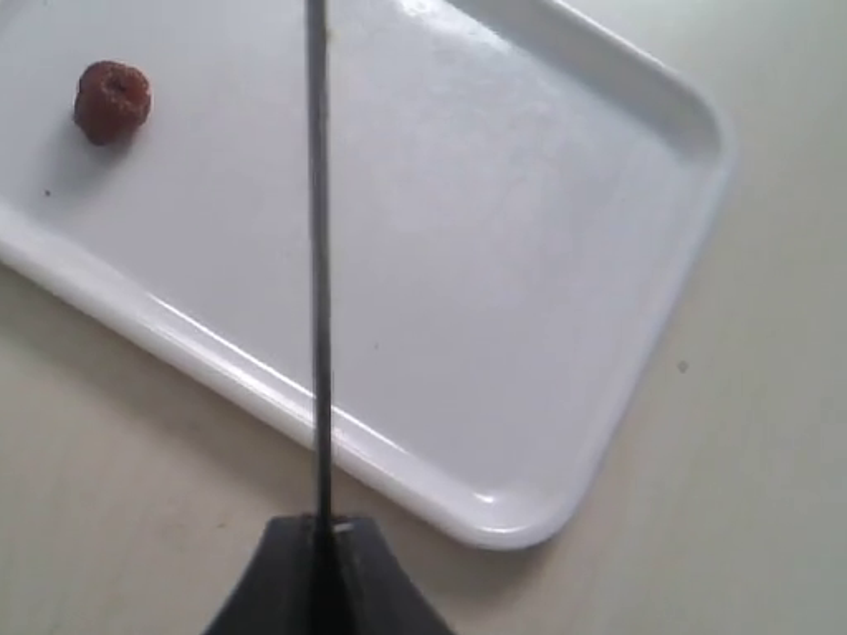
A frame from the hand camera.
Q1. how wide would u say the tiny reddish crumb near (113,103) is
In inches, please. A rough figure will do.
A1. 1 in

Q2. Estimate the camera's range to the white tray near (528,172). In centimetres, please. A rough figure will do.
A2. 30 cm

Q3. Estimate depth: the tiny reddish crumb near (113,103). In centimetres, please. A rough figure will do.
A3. 26 cm

